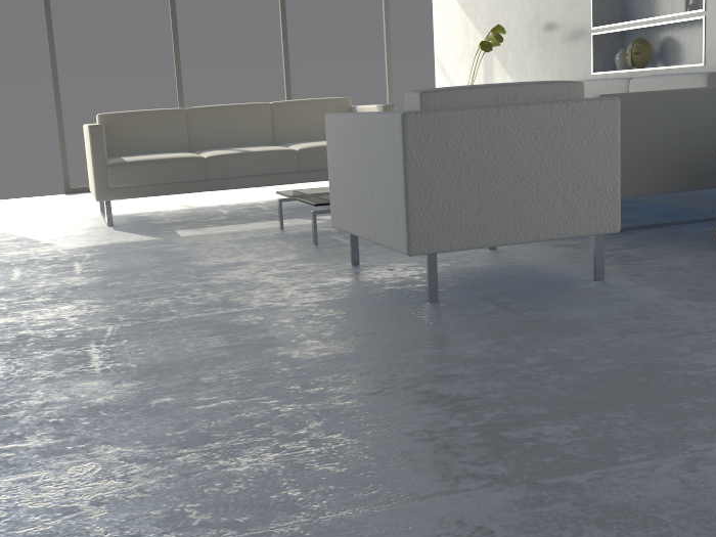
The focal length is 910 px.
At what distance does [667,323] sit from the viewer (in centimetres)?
248

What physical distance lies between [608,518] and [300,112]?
16.3ft

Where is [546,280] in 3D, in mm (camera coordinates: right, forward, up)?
(631, 3098, -41)

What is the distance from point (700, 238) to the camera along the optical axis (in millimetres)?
3737

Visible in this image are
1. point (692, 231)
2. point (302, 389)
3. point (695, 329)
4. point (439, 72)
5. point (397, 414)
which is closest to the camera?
point (397, 414)

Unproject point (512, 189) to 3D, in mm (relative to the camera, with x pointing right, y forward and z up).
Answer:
(483, 2879, 247)

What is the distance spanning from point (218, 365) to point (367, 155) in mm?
1056

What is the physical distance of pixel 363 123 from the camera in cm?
305

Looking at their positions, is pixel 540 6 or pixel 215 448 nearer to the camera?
pixel 215 448

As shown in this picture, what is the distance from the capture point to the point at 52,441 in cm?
181

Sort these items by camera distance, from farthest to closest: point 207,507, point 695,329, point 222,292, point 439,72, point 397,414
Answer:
point 439,72 > point 222,292 > point 695,329 > point 397,414 > point 207,507

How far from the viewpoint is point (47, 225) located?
17.9 feet

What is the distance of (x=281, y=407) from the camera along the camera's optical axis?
1.95m

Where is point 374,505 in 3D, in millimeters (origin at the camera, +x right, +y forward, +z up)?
(26, 1465, -381)

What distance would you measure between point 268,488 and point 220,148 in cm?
448

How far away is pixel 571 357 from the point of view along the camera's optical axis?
7.27 feet

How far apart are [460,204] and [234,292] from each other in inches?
34.5

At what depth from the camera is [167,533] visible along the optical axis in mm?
1395

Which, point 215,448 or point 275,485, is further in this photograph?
point 215,448

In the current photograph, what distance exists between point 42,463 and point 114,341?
911 mm

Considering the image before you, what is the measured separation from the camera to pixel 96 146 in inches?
201

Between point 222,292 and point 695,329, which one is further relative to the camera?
point 222,292

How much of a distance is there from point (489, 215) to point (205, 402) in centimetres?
123
